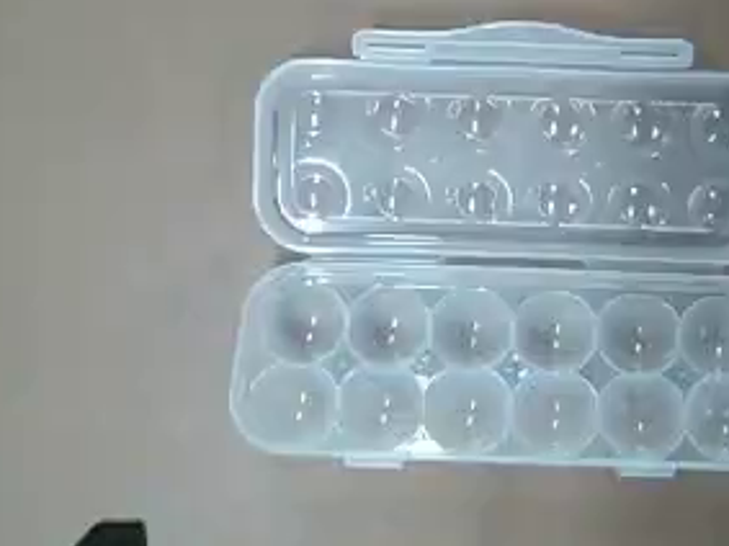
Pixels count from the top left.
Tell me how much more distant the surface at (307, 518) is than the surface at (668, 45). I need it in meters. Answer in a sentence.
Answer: Behind the surface at (668, 45), at a greater camera distance, sits the surface at (307, 518), by 0.083 metres.
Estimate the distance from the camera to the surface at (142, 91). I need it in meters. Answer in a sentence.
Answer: In this image, the depth of the surface at (142, 91) is roughly 0.608 metres.
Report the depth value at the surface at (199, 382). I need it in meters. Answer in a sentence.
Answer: As far as I can tell, the surface at (199, 382) is 0.625 metres from the camera.
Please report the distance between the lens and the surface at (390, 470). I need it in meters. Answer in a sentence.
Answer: As far as I can tell, the surface at (390, 470) is 0.611 metres from the camera.
